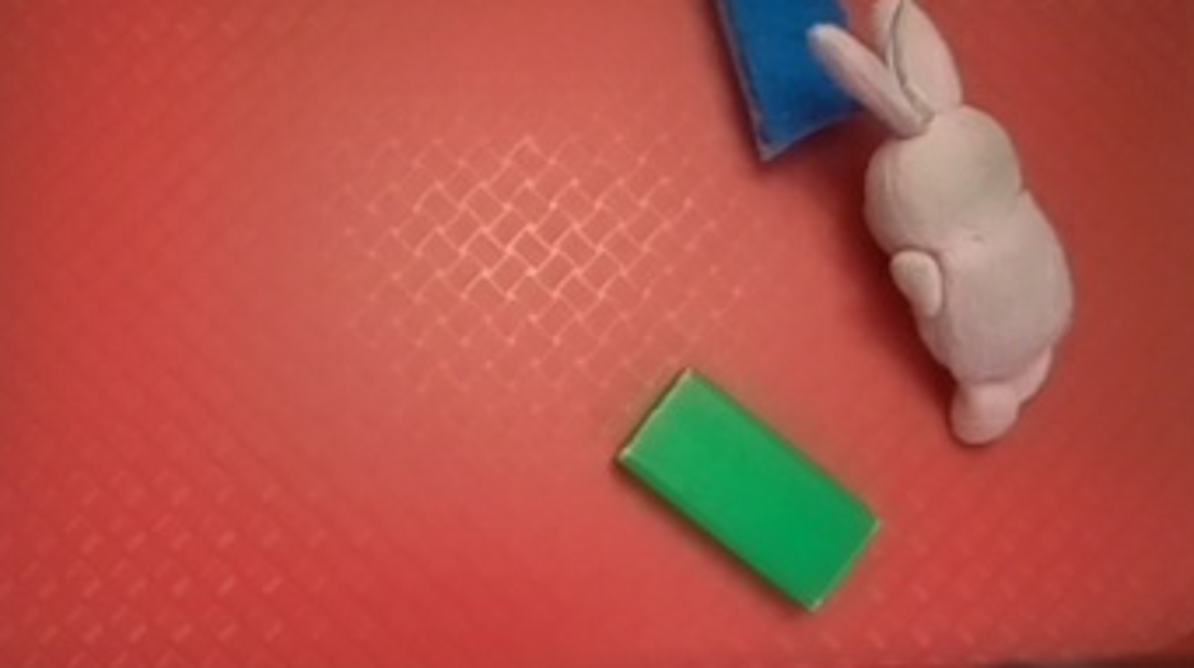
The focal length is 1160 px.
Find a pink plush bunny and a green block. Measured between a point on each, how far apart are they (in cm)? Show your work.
Pink plush bunny: at (964, 250), depth ≈ 27.2 cm
Green block: at (747, 484), depth ≈ 28.6 cm
Offset in the image plane ≈ 7.5 cm
Depth offset = 28.6 − 27.2 = 1.4 cm
Total distance = √(offset in the image plane² + depth offset²) = √(7.5² + 1.4²) = 7.6 cm
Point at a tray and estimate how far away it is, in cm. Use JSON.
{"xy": [225, 281], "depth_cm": 29.5}
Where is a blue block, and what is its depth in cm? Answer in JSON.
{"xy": [772, 8], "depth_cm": 29.4}
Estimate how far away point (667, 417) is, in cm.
28.7
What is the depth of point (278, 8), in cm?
30.0
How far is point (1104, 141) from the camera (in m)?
0.30
